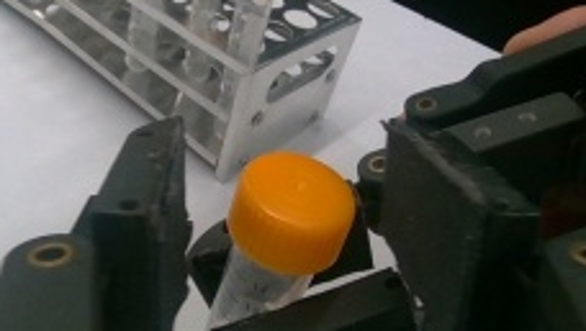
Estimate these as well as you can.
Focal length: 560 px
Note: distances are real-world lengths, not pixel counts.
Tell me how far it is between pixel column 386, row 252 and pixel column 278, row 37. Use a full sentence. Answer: The straight-line distance between pixel column 386, row 252 and pixel column 278, row 37 is 12.4 centimeters.
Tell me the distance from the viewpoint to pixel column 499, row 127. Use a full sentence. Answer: Pixel column 499, row 127 is at a depth of 13.5 centimeters.
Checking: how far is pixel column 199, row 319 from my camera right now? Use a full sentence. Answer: The distance from the camera to pixel column 199, row 319 is 23.6 centimeters.
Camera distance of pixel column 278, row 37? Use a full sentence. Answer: Pixel column 278, row 37 is at a depth of 28.3 centimeters.
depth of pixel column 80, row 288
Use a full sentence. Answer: The camera sees pixel column 80, row 288 at a depth of 6.4 centimeters.
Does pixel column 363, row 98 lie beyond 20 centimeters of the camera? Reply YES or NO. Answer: YES.
